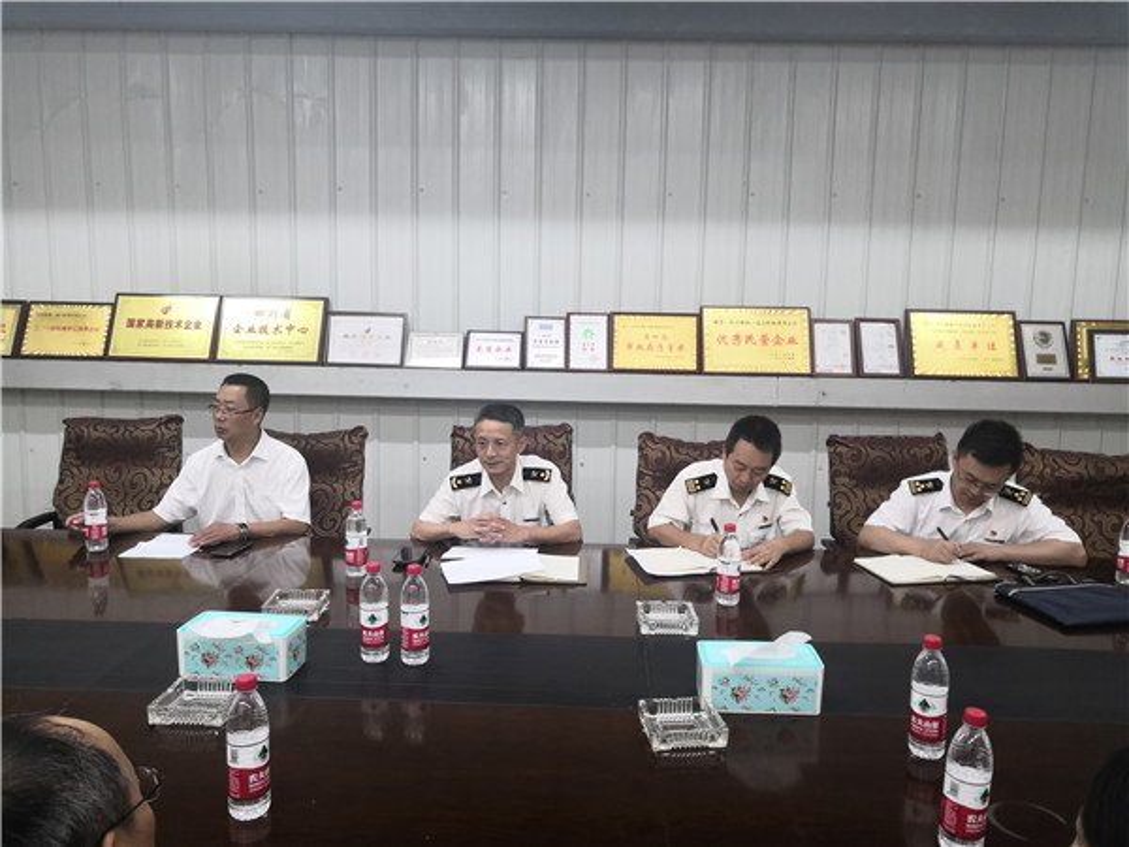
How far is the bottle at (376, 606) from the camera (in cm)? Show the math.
Opposite edges: (373, 561), (374, 663)
True size ≈ 23.6 cm
Size in the image = √((374 − 373)² + (663 − 561)²) = 102 px
Focal length ≈ 880 px
Distance from the camera = focal length × true size ÷ size in the image = 880 × 23.6 ÷ 102 = 203.6 cm
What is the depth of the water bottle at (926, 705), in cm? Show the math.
Opposite edges: (933, 634), (926, 760)
True size ≈ 23.3 cm
Size in the image = √((933 − 926)² + (760 − 634)²) = 126 px
Distance from the camera = focal length × true size ÷ size in the image = 880 × 23.3 ÷ 126 = 162.7 cm
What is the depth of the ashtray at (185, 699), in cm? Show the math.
Opposite edges: (149, 703), (230, 706)
True size ≈ 16.9 cm
Size in the image = √((230 − 149)² + (706 − 703)²) = 81 px
Distance from the camera = focal length × true size ÷ size in the image = 880 × 16.9 ÷ 81 = 183.6 cm
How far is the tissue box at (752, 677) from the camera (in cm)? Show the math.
Opposite edges: (696, 674), (824, 677)
True size ≈ 27.0 cm
Size in the image = √((824 − 696)² + (677 − 674)²) = 128 px
Distance from the camera = focal length × true size ÷ size in the image = 880 × 27.0 ÷ 128 = 185.6 cm
